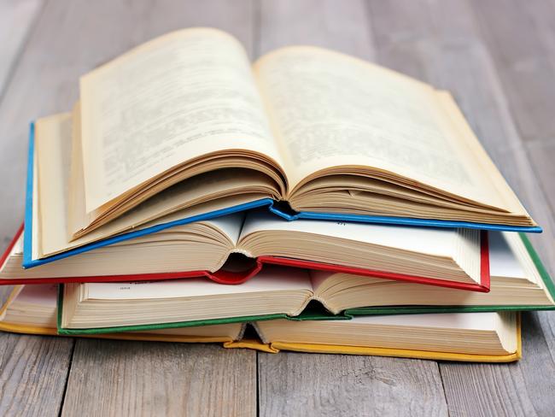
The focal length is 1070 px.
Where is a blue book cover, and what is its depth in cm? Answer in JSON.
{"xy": [231, 208], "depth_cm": 54.1}
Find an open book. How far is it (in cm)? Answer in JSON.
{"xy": [265, 141], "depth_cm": 54.8}
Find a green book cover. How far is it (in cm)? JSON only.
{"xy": [469, 308], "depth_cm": 57.4}
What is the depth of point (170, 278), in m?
0.564
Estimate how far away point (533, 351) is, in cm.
59.0
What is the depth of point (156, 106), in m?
0.586
